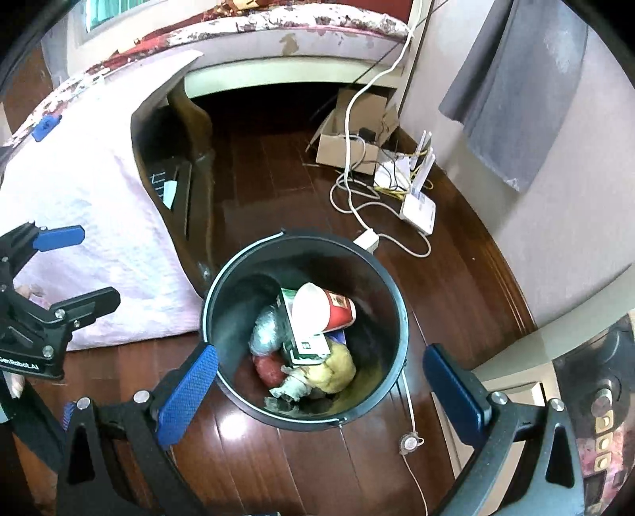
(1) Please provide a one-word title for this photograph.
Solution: Bedroom
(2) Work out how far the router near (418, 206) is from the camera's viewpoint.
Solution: about 66 centimetres
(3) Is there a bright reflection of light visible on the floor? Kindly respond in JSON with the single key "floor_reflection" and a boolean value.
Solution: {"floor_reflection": true}
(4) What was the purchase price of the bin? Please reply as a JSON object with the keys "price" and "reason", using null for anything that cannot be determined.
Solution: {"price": null, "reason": "The purchase price cannot be determined from a photograph."}
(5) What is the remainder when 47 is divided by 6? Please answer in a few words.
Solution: The remainder is five.
